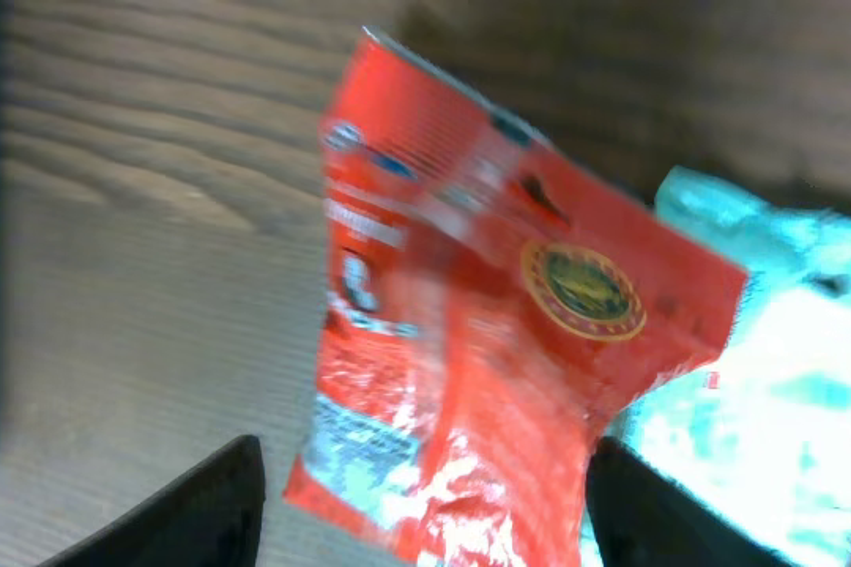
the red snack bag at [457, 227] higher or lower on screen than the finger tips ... Higher
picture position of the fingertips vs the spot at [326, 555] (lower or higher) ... Higher
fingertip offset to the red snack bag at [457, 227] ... Right 0.4 inches, then up 1.2 inches, then forward 1.9 inches
